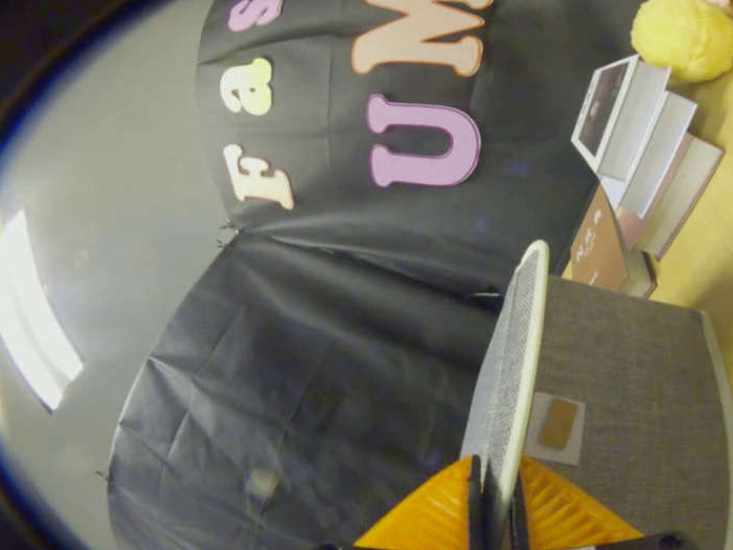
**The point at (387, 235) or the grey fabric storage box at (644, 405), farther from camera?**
the point at (387, 235)

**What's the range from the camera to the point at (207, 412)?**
89.2 centimetres

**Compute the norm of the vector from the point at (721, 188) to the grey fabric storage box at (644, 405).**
25.9 centimetres

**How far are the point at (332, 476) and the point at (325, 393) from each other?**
25.7 centimetres

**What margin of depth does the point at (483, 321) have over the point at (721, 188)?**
76.4 centimetres

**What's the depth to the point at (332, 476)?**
71.8 centimetres

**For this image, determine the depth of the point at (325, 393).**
89.4 centimetres

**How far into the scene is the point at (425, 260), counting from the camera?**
110.6 centimetres

